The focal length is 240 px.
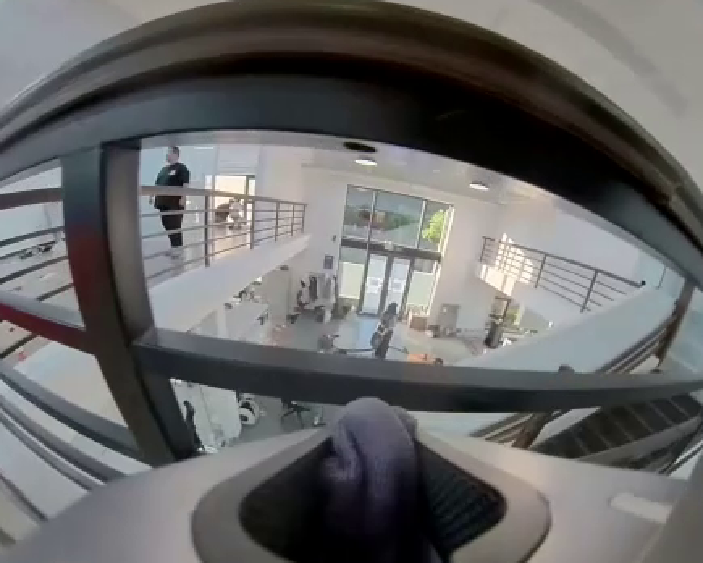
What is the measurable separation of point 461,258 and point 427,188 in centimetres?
236.0

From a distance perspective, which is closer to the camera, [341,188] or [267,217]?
[267,217]

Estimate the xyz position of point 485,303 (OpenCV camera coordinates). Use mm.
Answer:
(4493, 650, 7412)

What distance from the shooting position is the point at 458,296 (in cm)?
742.6

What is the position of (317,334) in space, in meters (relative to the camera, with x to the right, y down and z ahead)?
(-0.927, 1.402, 6.408)

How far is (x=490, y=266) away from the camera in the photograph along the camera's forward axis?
6.389 metres

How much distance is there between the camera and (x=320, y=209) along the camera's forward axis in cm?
686.0

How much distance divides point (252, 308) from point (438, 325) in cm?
576.6

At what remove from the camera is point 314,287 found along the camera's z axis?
7210 mm

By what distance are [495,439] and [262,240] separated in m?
4.476

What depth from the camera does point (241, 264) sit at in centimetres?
304.5

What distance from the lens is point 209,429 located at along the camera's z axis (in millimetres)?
3100

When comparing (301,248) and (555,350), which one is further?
(301,248)

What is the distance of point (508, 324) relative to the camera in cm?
747.9

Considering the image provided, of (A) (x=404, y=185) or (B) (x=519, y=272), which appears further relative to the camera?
(A) (x=404, y=185)

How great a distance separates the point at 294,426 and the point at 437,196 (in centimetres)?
686.7

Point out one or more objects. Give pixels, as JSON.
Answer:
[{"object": "dark grey-blue cloth", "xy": [370, 510]}, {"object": "rail", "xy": [345, 65]}]

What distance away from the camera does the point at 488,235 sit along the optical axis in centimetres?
692.9
